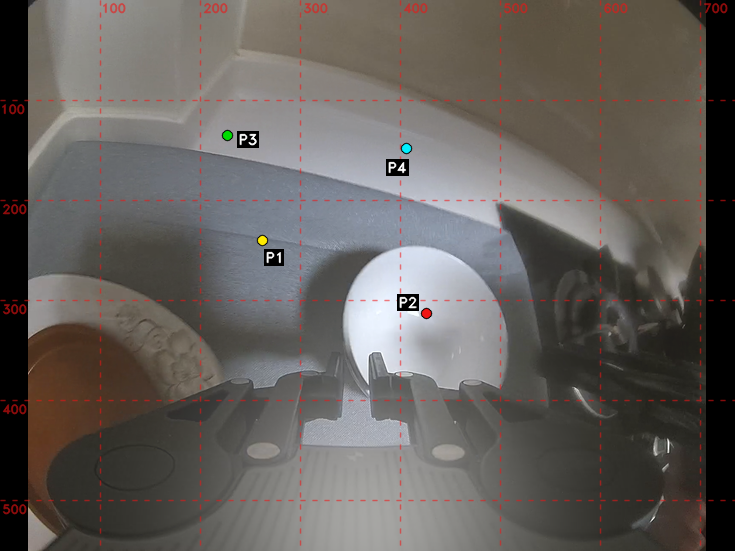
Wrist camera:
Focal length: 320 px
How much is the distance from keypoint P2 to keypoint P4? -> around 24.9 centimeters
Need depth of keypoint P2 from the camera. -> around 21.4 centimeters
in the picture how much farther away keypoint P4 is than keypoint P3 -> around 7.7 centimeters
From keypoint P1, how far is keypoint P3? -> around 14.8 centimeters
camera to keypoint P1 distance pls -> around 24.9 centimeters
